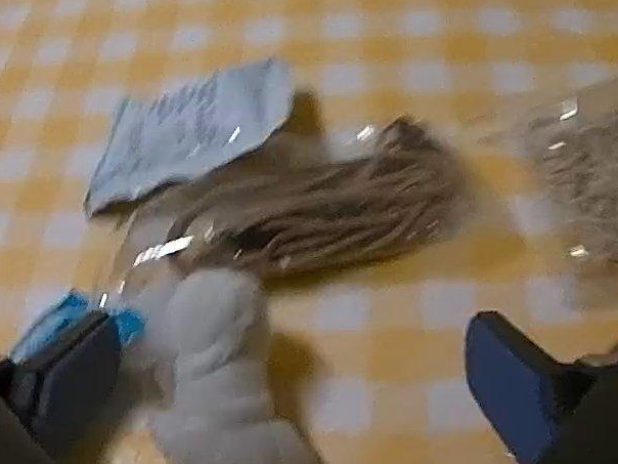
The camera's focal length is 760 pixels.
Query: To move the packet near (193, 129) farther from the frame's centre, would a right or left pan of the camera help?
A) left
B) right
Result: B
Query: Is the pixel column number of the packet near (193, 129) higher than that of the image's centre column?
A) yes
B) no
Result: B
